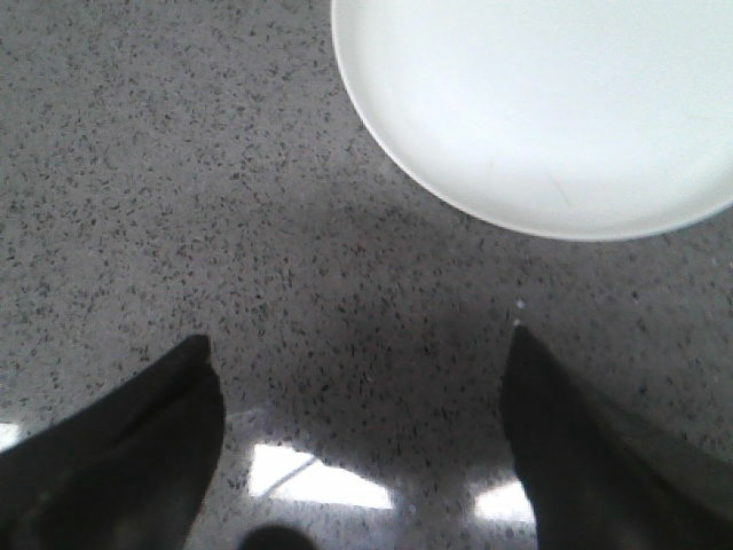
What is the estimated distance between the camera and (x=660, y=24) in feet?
0.74

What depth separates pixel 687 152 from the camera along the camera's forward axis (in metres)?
0.21

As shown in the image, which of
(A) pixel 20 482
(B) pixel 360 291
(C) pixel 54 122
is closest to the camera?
(A) pixel 20 482

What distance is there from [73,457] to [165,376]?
0.076 ft

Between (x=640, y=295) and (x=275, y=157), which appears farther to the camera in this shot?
(x=275, y=157)

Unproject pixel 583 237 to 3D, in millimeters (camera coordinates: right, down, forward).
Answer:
(78, -4, 204)

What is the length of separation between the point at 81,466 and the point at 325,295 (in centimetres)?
15.3

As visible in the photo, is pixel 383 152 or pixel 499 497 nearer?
pixel 499 497

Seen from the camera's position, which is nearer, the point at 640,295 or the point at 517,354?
the point at 517,354

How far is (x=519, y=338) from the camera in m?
0.12

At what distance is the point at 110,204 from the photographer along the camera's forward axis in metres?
0.24

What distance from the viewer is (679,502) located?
2.55 inches

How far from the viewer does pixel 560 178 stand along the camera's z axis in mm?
217

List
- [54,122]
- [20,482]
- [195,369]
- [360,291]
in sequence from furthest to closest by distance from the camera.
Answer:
[54,122] > [360,291] > [195,369] > [20,482]

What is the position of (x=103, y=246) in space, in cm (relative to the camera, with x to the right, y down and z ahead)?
(-11.0, -0.1, 23.6)

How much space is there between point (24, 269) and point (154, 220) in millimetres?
59

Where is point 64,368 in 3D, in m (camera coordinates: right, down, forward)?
(-0.121, 0.047, 0.226)

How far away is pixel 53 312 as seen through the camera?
0.762 feet

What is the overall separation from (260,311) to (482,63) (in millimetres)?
136

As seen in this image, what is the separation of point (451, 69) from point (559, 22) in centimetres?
4.8

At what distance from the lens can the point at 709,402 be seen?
194 mm

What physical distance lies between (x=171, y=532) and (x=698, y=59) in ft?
0.79

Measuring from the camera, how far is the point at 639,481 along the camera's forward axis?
71mm
